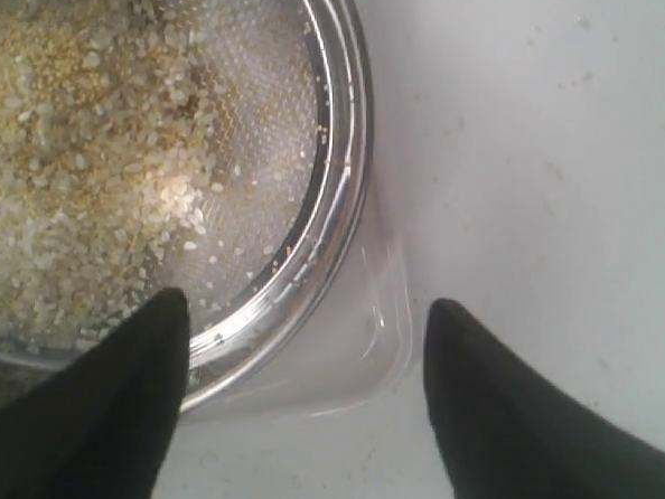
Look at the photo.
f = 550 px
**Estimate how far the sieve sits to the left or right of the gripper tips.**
left 11 millimeters

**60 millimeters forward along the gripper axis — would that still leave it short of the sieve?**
yes

